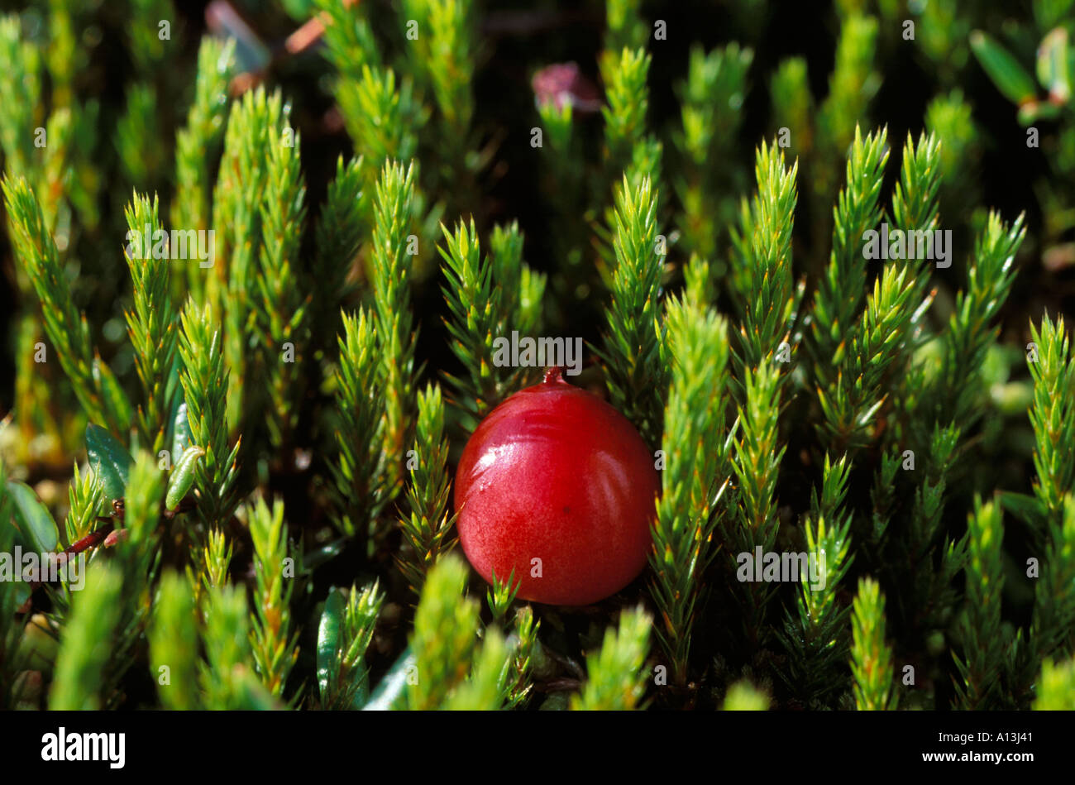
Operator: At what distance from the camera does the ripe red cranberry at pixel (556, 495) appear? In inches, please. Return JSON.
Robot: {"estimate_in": 2.7}
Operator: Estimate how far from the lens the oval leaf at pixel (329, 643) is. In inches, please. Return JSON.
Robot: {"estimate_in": 2.8}
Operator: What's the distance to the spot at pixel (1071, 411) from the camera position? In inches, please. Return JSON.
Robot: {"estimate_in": 2.9}
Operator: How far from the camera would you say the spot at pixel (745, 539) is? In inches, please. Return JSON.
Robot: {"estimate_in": 2.8}
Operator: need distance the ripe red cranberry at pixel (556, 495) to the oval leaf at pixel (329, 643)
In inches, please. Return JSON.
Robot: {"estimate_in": 0.7}
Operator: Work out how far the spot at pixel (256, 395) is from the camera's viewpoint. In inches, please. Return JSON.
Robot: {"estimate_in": 3.3}
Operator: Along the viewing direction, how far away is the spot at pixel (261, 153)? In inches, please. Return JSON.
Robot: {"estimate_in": 3.2}
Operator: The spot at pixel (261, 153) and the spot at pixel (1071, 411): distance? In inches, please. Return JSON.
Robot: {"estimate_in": 2.2}
